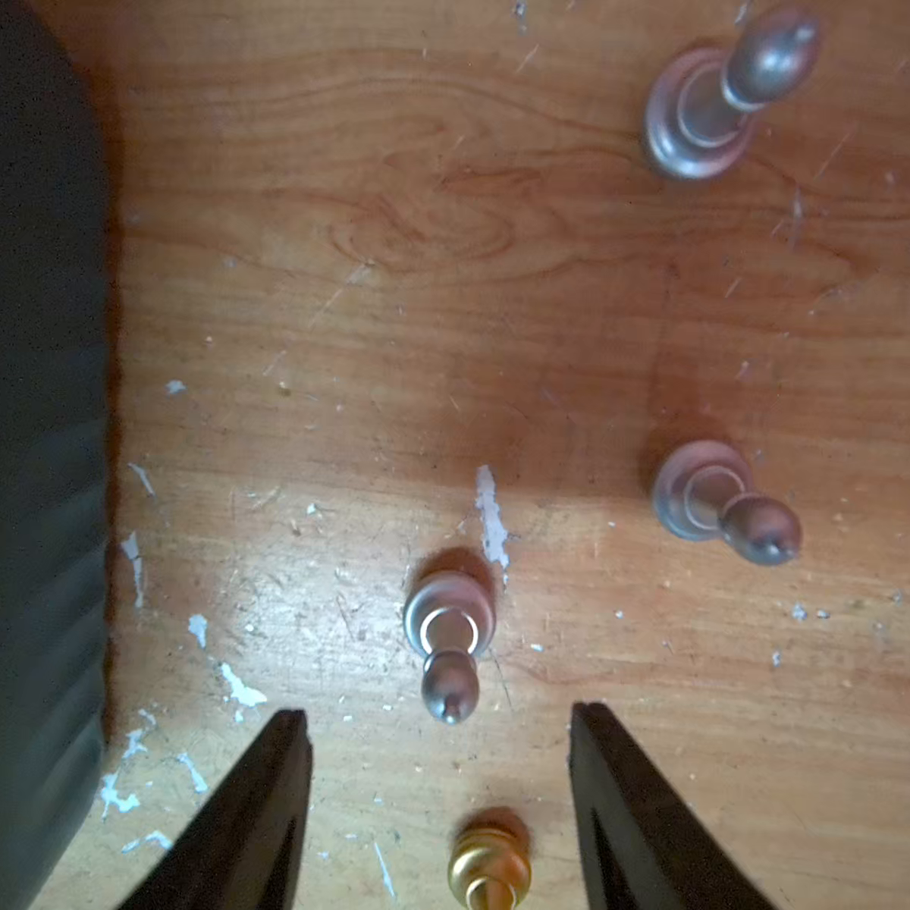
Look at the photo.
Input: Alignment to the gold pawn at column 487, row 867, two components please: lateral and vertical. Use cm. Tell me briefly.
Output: 1.4cm to the right and 9.0cm down, roughly.
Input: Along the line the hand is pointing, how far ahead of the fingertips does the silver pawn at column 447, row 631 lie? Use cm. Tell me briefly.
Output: Still 3.5cm.
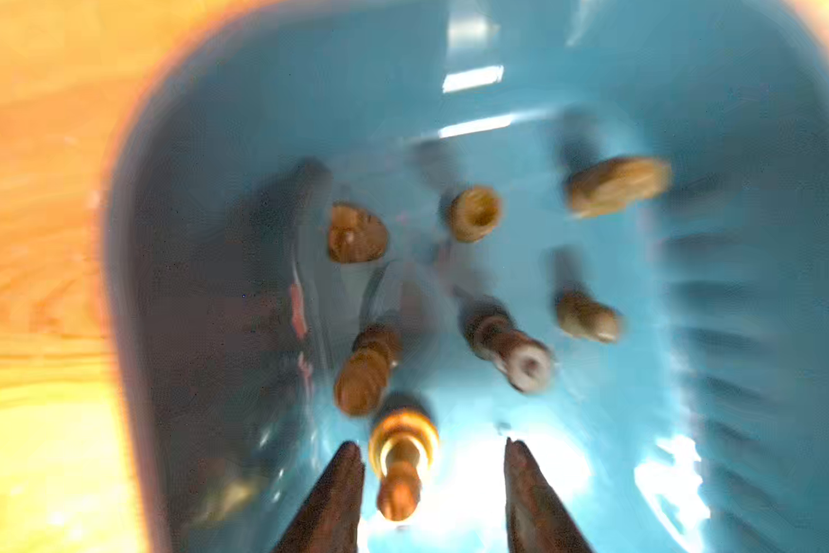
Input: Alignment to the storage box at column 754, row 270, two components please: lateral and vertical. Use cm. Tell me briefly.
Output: 9.8cm to the right and 3.1cm up, roughly.
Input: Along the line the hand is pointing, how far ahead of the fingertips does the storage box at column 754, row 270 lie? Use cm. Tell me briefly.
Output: Still 3.5cm.
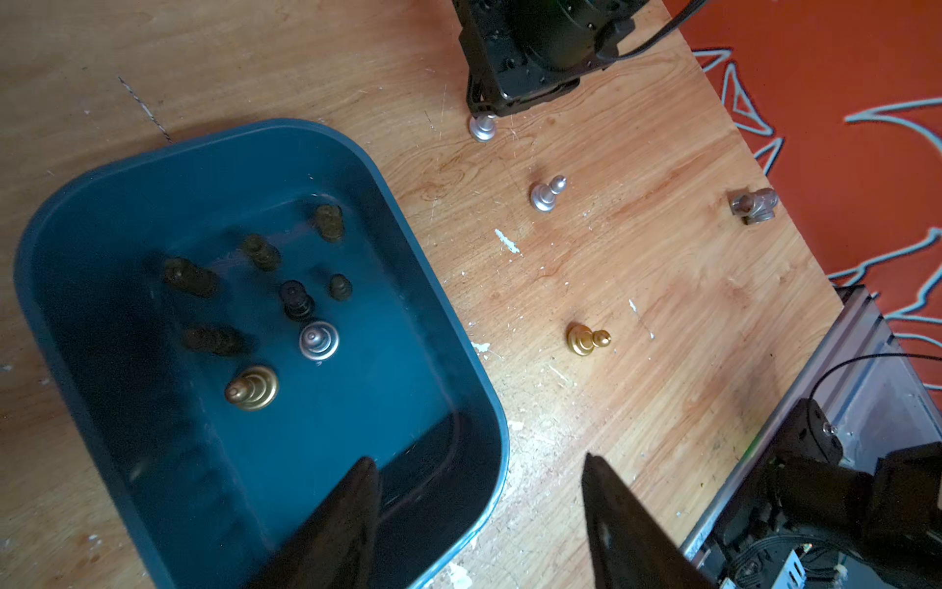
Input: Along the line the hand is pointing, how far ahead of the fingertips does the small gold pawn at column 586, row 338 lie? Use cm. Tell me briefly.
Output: Still 17.1cm.
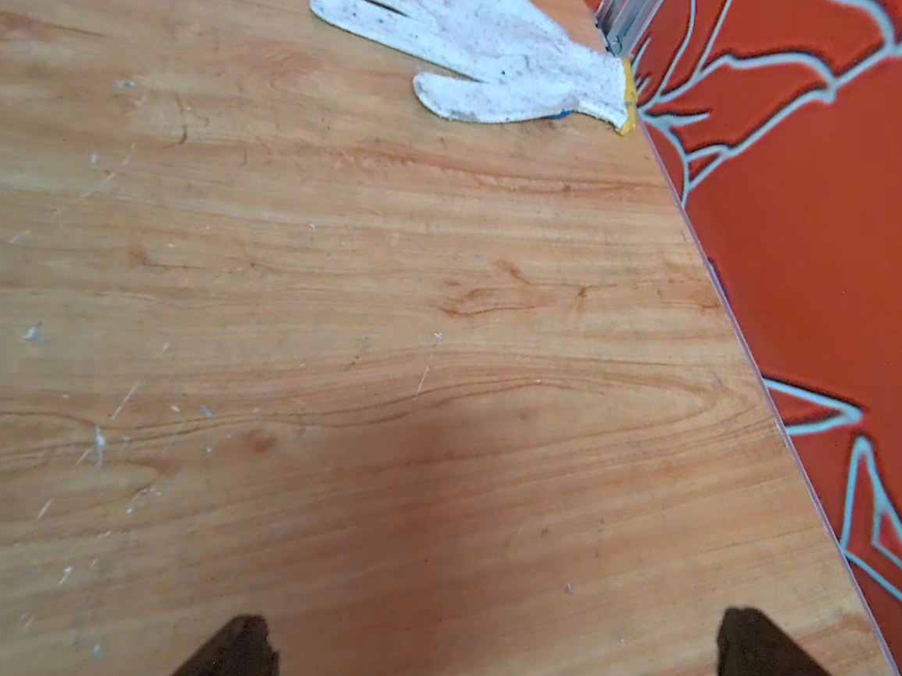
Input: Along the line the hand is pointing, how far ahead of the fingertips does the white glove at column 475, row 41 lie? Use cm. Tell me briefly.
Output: Still 33.0cm.
